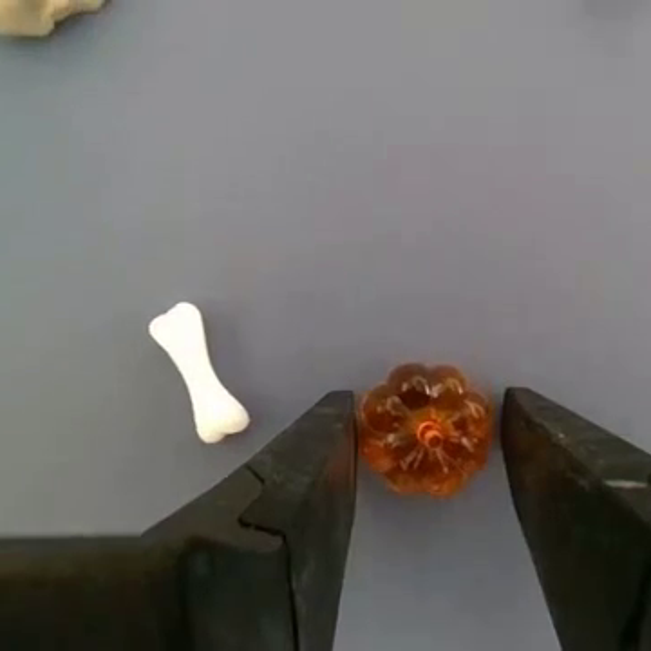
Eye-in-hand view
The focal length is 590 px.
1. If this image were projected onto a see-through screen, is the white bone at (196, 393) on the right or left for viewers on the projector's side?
left
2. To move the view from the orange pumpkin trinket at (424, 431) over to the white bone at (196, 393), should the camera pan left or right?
left
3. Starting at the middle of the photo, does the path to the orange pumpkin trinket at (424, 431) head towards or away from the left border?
away from
